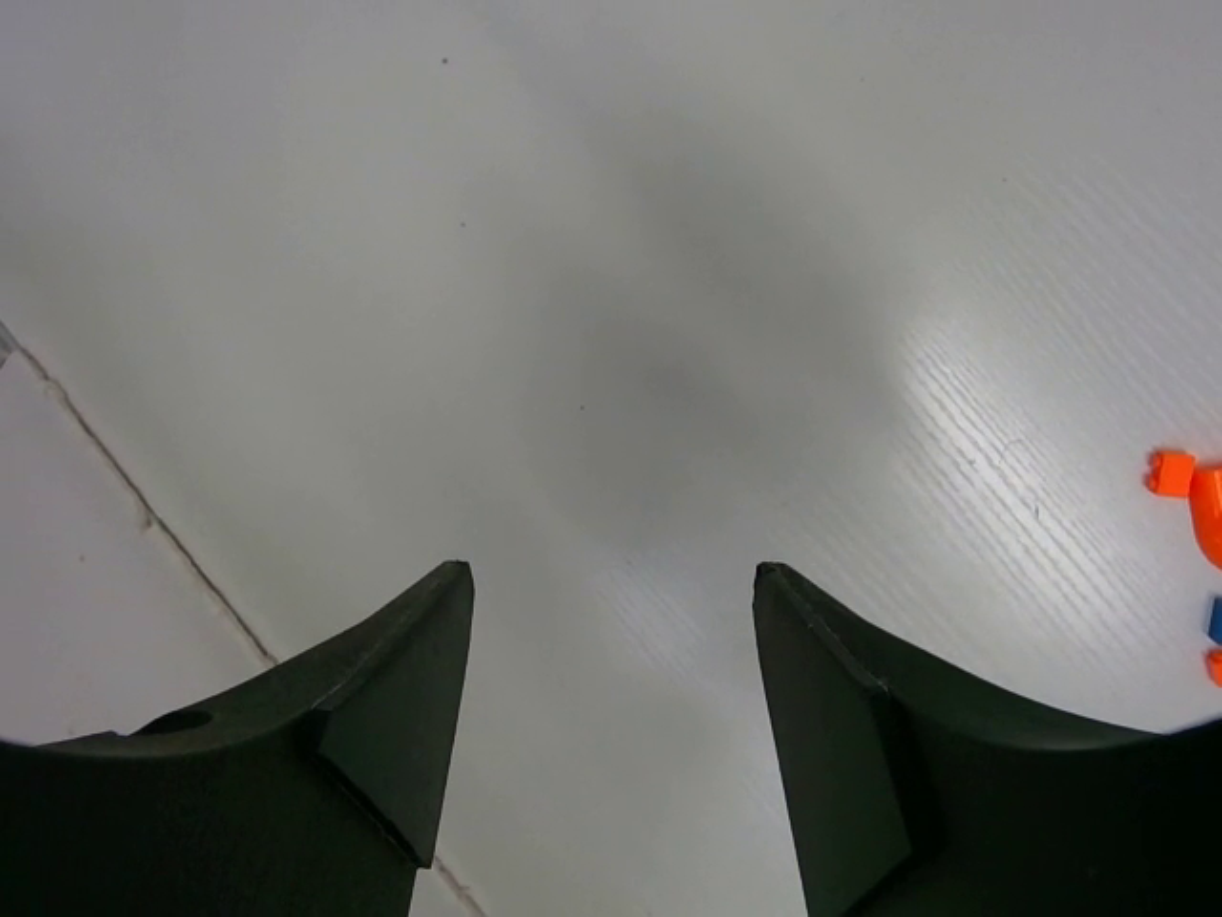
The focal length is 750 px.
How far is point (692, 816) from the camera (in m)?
0.35
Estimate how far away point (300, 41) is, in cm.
34.4
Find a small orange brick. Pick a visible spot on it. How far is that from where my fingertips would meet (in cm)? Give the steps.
Where the fingertips would meet: at (610, 577), depth ≈ 14.9 cm
Small orange brick: at (1173, 469), depth ≈ 27.0 cm
Ahead = object depth - fingertip depth = 27.0 - 14.9 = 12.1 cm
Right of the fingertips ≈ 20.2 cm
Down from the fingertips ≈ -2.1 cm
Distance = √(ahead² + right² + down²) = √(12.1² + 20.2² + (-2.1)²) = 23.6 cm
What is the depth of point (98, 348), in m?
0.41
